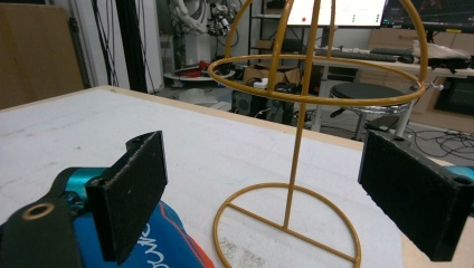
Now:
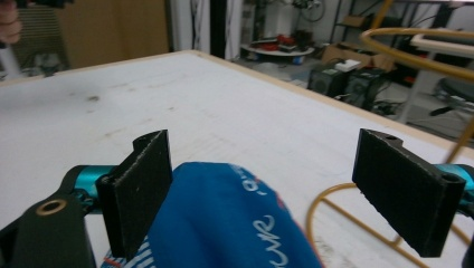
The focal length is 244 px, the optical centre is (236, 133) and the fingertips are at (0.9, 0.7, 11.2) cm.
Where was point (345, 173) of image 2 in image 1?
[249, 178]
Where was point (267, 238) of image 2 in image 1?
[146, 243]
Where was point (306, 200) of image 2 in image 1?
[213, 208]
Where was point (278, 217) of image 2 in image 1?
[158, 224]
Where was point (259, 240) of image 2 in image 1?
[140, 246]
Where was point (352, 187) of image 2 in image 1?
[254, 188]
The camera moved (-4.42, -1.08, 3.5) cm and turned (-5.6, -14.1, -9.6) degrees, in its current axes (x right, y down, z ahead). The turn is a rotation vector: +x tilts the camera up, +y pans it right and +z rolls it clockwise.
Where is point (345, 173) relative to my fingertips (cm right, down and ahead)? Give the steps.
Match in image 1: (249, 178)
Lens distortion: small
Corrected for the turn = (249, 178) rotated by (5.6, 14.1, 9.6) degrees = (304, 162)
Disparity in x = 304 - 345 = -41 px
Pixels from centre = 304 - 236 = 68 px
Depth = (focal length * move right - pixels from centre * move ahead) / disparity = (244 * (-4.42) - 68 * 3.5) / (-41) = (-1078.48 - 238) / (-41) = -1316.48 / (-41) = 32.1 cm
Right of the camera = (x - centre x) * depth / focal length = (345 - 236) * 32.1 / 244 = 14.3 cm
Down from the camera = (y - centre y) * depth / focal length = (173 - 133) * 32.1 / 244 = 5.3 cm
Offset = (right, down, depth) - fingertips = (14.3, 5.3, 32.1) - (0.9, 0.7, 11.2) = (13.4, 4.6, 20.9) cm
Between the fingers? no
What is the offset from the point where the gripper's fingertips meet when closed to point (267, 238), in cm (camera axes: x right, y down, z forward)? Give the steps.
Match in image 1: (146, 243)
Lens distortion: small
Corrected for the turn = (146, 243) rotated by (5.6, 14.1, 9.6) degrees = (198, 200)
Disparity in x = 198 - 267 = -69 px
Pixels from centre = 198 - 236 = -38 px
Depth = (focal length * move right - pixels from centre * move ahead) / disparity = (244 * (-4.42) - (-38) * 3.5) / (-69) = (-1078.48 - (-133)) / (-69) = -945.48 / (-69) = 13.7 cm
Right of the camera = (x - centre x) * depth / focal length = (267 - 236) * 13.7 / 244 = 1.7 cm
Down from the camera = (y - centre y) * depth / focal length = (238 - 133) * 13.7 / 244 = 5.9 cm
Offset = (right, down, depth) - fingertips = (1.7, 5.9, 13.7) - (0.9, 0.7, 11.2) = (0.8, 5.2, 2.5) cm
Between the fingers? no
